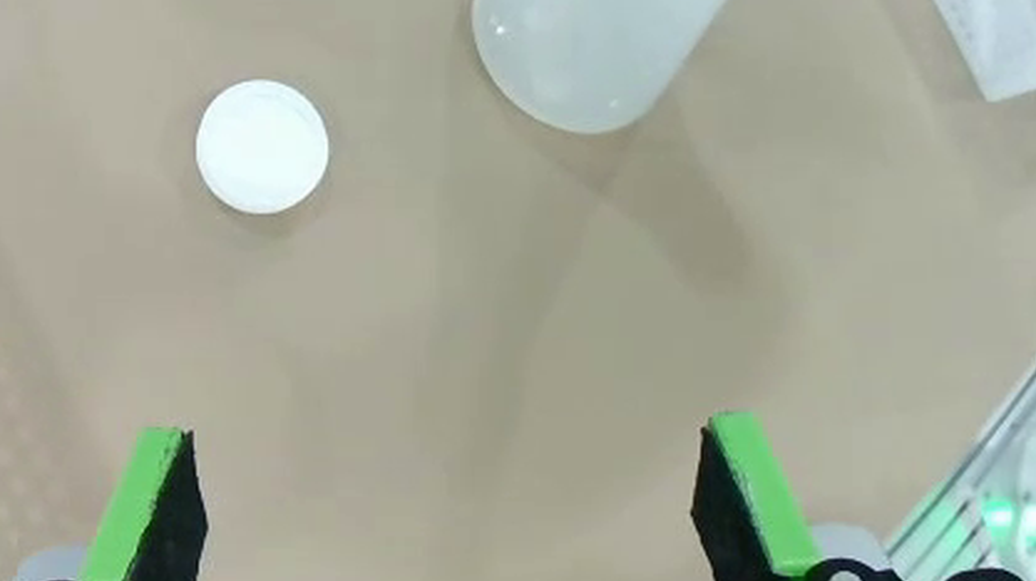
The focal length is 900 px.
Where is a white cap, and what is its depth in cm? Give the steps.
Location: (264, 135)
Opposite edges: (263, 80), (263, 212)
Size in the image = 212 − 80 = 132 px
Actual size ≈ 5.4 cm
Distance from the camera = focal length × actual size ÷ size in the image = 900 × 5.4 ÷ 132 = 36.8 cm
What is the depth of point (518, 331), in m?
0.383
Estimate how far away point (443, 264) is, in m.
0.378
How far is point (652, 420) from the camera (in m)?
0.398
